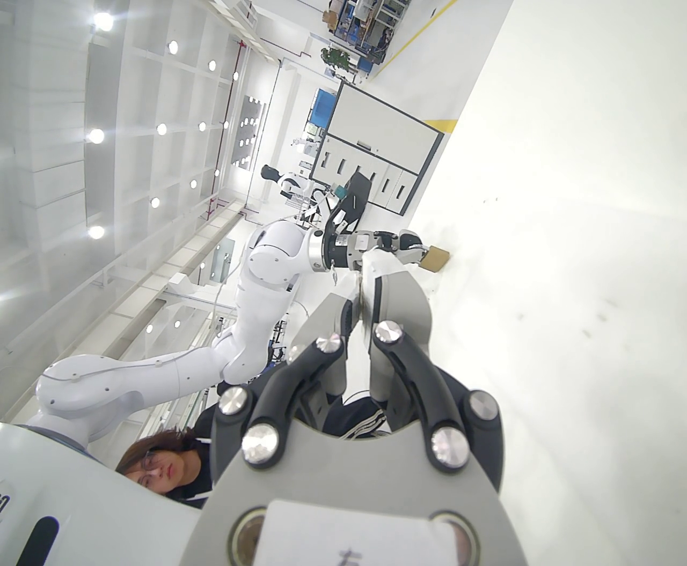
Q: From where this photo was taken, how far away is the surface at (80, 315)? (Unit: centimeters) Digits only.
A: 339.8
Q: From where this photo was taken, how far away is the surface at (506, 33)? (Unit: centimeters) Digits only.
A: 40.8
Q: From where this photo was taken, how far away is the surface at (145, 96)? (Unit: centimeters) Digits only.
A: 339.9
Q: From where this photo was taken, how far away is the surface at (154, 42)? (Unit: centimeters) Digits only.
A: 318.0
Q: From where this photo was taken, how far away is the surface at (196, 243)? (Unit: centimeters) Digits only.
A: 550.9
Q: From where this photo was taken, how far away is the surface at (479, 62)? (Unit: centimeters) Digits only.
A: 186.5
